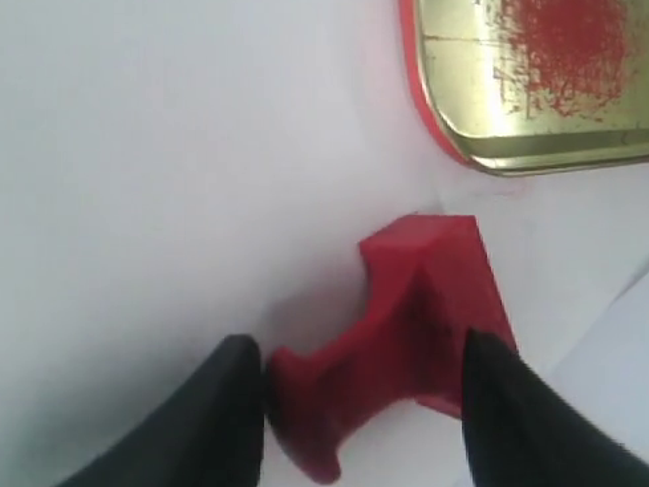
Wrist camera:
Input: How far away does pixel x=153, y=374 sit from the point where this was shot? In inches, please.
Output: The depth is 4.9 in.
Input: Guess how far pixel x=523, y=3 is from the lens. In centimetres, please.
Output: It's 16.8 cm away.
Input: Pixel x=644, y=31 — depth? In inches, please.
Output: The camera is 7.8 in from pixel x=644, y=31.
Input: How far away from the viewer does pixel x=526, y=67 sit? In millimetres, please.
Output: I'd estimate 170 mm.
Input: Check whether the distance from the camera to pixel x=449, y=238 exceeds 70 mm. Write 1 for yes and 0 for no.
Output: 1
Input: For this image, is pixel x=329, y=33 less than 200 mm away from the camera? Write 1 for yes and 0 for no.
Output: 1
